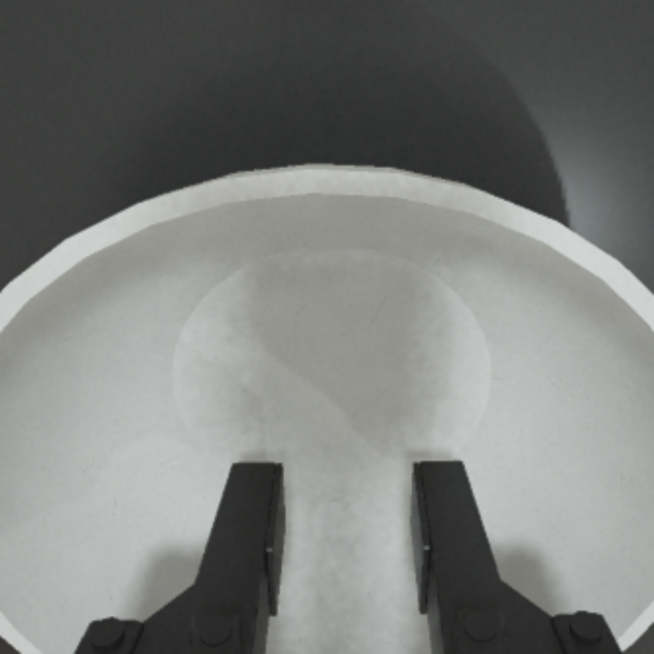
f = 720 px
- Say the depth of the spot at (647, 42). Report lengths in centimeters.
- 11.1 centimeters
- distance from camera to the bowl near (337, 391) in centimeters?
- 14.5 centimeters
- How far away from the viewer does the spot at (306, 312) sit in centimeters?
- 13.5 centimeters
